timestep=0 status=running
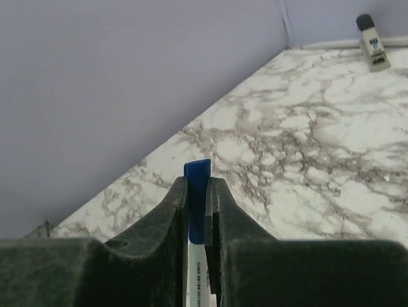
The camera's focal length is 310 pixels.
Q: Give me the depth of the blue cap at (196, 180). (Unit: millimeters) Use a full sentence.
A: The photo places the blue cap at (196, 180) at a depth of 138 mm.
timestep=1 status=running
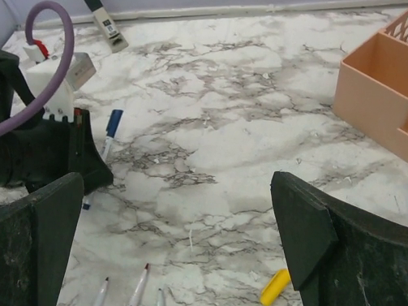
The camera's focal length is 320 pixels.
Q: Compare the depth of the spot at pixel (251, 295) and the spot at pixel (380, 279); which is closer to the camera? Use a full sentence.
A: From the camera's viewpoint, the closer of the spot at pixel (251, 295) and the spot at pixel (380, 279) is the spot at pixel (380, 279).
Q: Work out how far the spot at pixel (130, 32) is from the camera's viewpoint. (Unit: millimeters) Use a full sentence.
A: From the viewpoint of this photo, the spot at pixel (130, 32) is 611 mm away.
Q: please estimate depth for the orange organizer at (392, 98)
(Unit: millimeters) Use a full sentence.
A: The camera sees the orange organizer at (392, 98) at a depth of 320 mm.
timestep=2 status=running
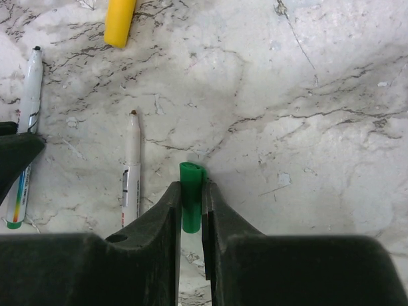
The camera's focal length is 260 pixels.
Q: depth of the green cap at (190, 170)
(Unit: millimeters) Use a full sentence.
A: From the lens, the green cap at (190, 170) is about 142 mm away.
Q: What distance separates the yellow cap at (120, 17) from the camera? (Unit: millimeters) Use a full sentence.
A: In this image, the depth of the yellow cap at (120, 17) is roughly 127 mm.
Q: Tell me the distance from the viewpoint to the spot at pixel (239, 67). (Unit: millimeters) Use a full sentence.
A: From the viewpoint of this photo, the spot at pixel (239, 67) is 129 mm away.
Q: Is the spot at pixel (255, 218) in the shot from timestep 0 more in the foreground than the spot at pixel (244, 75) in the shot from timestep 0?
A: yes
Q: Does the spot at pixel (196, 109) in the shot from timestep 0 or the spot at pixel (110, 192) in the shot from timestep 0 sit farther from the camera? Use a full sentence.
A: Of the spot at pixel (196, 109) in the shot from timestep 0 and the spot at pixel (110, 192) in the shot from timestep 0, the camera is farther from the spot at pixel (196, 109) in the shot from timestep 0.
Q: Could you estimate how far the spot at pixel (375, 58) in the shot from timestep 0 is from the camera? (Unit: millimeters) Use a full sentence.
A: The distance between the lens and the spot at pixel (375, 58) in the shot from timestep 0 is 525 mm.
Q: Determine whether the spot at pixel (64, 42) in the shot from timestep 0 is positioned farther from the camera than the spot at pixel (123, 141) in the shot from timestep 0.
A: no
